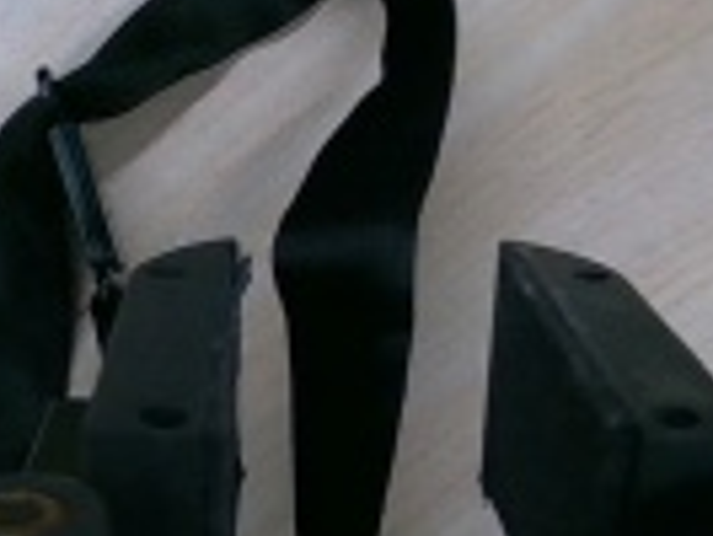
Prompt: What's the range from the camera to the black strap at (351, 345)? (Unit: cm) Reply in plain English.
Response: Roughly 11.5 centimeters.

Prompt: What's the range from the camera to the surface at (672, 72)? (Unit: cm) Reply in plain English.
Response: 14.2 centimeters from the camera.

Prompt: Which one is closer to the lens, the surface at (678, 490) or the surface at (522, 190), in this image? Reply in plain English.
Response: I'd say the surface at (678, 490).

